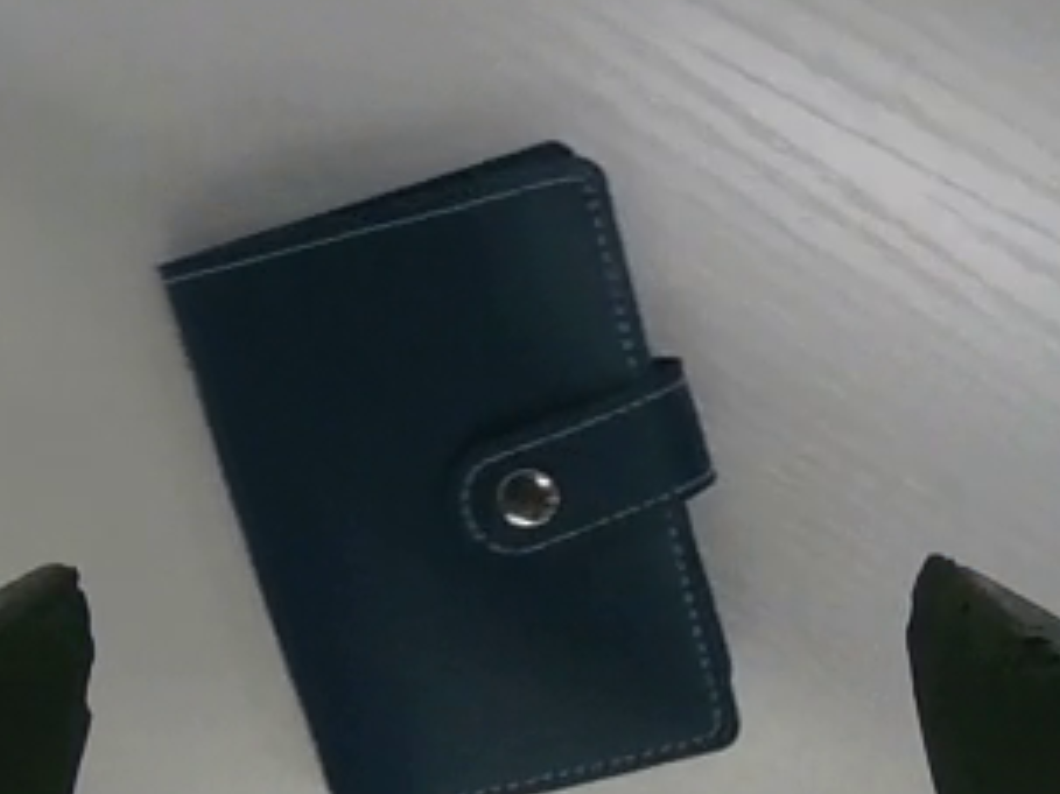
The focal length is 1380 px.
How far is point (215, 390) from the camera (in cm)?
23.1
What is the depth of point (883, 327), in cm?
24.2
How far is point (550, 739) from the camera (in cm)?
23.8
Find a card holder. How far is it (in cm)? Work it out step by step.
Position in the image: (449, 477)
Endpoints: (382, 196), (568, 786)
Apparent size = sqrt((568 - 382)^2 + (786 - 196)^2) = 619 px
True size: about 10.6 cm
Distance from the camera = focal length * true size / apparent size = 1380 * 10.6 / 619 = 23.6 cm
